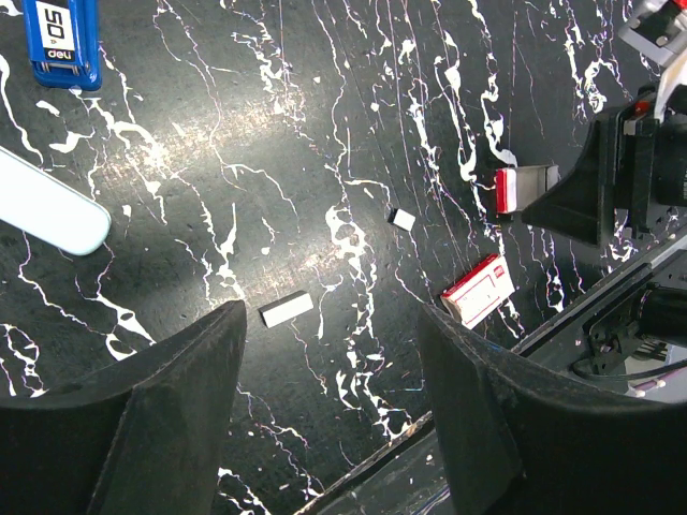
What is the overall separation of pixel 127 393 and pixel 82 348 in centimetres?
22.2

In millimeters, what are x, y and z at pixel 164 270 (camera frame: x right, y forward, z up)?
(-109, 268, -6)

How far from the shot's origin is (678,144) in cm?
26.9

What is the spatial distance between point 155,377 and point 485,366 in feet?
0.216

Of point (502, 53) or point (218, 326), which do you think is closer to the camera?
point (218, 326)

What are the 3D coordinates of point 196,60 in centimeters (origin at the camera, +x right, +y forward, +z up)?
(-8.7, 26.2, 12.6)

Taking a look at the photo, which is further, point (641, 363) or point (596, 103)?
point (641, 363)

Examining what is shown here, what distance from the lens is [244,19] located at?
0.271 meters

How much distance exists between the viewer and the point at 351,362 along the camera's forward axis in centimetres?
33.2

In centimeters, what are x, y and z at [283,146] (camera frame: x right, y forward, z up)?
(-3.6, 29.1, 7.9)

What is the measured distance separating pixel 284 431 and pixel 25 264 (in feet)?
0.666

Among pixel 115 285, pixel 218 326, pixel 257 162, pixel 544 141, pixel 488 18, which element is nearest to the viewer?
pixel 218 326

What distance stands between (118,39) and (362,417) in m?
0.314

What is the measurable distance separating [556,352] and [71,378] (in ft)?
1.426

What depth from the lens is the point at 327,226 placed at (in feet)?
1.021

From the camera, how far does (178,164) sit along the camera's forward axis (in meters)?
0.264

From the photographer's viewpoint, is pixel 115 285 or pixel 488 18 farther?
pixel 488 18

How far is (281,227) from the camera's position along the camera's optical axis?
0.974 ft

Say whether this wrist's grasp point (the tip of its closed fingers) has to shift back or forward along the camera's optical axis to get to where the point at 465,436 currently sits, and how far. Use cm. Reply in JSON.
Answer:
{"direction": "back", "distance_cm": 5.5}

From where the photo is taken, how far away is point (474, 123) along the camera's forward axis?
35.8 cm

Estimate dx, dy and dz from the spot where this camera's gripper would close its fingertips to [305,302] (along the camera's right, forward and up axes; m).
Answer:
(-0.020, 0.154, -0.011)

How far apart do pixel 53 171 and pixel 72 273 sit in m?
0.059

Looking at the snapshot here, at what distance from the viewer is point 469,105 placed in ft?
1.161

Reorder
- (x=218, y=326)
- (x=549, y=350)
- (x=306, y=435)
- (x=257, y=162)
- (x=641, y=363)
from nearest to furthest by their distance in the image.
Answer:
(x=218, y=326)
(x=257, y=162)
(x=306, y=435)
(x=549, y=350)
(x=641, y=363)

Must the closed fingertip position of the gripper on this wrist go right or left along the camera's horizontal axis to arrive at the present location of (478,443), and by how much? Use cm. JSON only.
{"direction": "right", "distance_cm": 3.1}

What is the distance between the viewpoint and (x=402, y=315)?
13.69 inches

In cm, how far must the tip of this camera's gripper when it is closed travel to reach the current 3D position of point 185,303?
15.9
